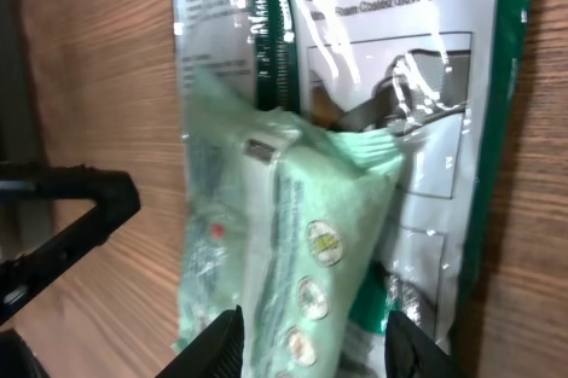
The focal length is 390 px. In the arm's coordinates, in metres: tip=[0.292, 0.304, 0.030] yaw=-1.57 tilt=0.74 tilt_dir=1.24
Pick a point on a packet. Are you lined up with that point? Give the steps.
Packet: pixel (291, 181)
Going straight down, the gripper lands at: (353, 303)
Error right in the picture ≈ -0.018 m
Error up in the picture ≈ 0.033 m
Picture right, in the arm's axes = (cos(yaw), sin(yaw)) = (cos(-1.57), sin(-1.57)) = (0.001, -1.000)
Picture up, in the arm's axes = (-sin(yaw), cos(yaw)) = (1.000, 0.001)
Move = error right * picture right + error up * picture up = -0.018 * (0.001, -1.000) + 0.033 * (1.000, 0.001) = (0.033, 0.018) m
Goal = tip + move = (0.292, 0.304) + (0.033, 0.018) = (0.325, 0.322) m
Distance to move = sqrt(0.033^2 + 0.018^2) = 0.038 m
Lined up (within 0.02 m)? 0.038 >= 0.02, so no
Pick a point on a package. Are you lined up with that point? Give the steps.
Package: pixel (378, 48)
Going straight down, the gripper lands at: (353, 303)
Error right in the picture ≈ -0.001 m
Error up in the picture ≈ 0.068 m
Picture right, in the arm's axes = (cos(yaw), sin(yaw)) = (cos(-1.57), sin(-1.57)) = (0.001, -1.000)
Picture up, in the arm's axes = (-sin(yaw), cos(yaw)) = (1.000, 0.001)
Move = error right * picture right + error up * picture up = -0.001 * (0.001, -1.000) + 0.068 * (1.000, 0.001) = (0.068, 0.001) m
Goal = tip + move = (0.292, 0.304) + (0.068, 0.001) = (0.360, 0.305) m
Distance to move = sqrt(0.068^2 + 0.001^2) = 0.068 m
Lined up (within 0.02 m)? 0.068 >= 0.02, so no
